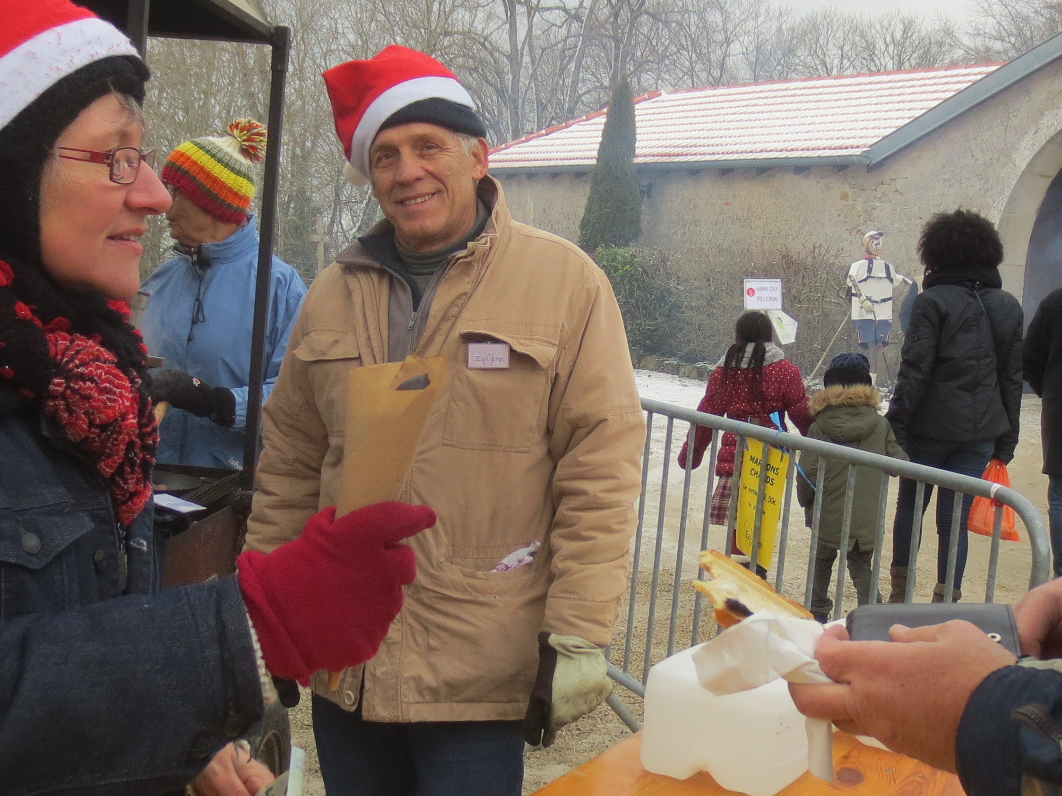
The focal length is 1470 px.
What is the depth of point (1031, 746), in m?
0.86
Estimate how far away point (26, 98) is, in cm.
122.2
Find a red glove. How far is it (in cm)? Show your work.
Location: (332, 588)
Edges: (264, 652), (427, 506)
Size in pixels = √((427 − 264)² + (652 − 506)²) = 219 px
Real size ≈ 18.1 cm
Depth = focal length × real size ÷ size in pixels = 1470 × 18.1 ÷ 219 = 121.5 cm
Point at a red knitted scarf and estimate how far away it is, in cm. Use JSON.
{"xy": [9, 327], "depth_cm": 118.7}
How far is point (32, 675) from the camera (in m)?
1.08
